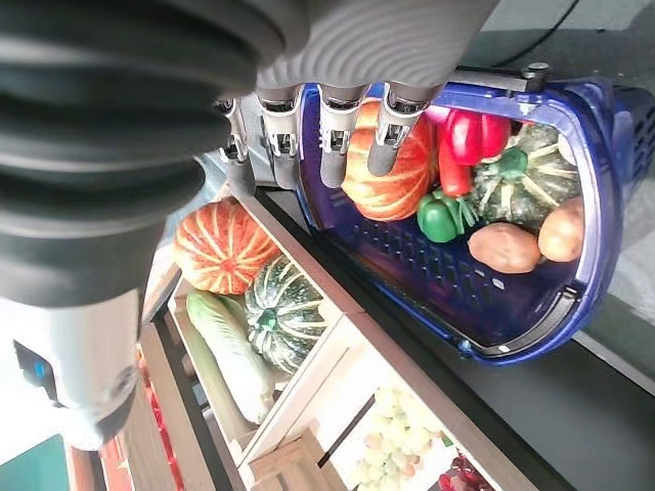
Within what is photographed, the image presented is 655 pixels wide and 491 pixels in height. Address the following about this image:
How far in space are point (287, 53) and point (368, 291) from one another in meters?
0.490

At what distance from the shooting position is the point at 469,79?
0.279 meters

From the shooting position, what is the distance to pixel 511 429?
1.297 feet

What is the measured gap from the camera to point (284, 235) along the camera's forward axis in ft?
2.048

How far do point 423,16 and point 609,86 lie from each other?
0.908 feet

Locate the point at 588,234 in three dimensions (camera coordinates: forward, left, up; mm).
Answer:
(256, -216, 22)

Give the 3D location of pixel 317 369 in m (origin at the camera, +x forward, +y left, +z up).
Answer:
(0.568, -0.008, -0.187)

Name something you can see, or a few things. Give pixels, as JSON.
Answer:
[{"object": "pale long vegetable", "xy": [230, 354]}]

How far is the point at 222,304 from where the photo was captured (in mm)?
722

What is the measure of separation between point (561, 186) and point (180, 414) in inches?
30.46

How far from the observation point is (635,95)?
37.0 centimetres

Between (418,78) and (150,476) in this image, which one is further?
(150,476)

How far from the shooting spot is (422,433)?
51.5 cm

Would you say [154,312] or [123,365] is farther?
[154,312]

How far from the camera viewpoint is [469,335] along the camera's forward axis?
413 millimetres

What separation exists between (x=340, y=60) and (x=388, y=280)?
0.455 meters

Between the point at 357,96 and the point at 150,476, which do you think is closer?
the point at 357,96

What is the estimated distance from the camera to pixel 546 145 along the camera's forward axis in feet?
1.383
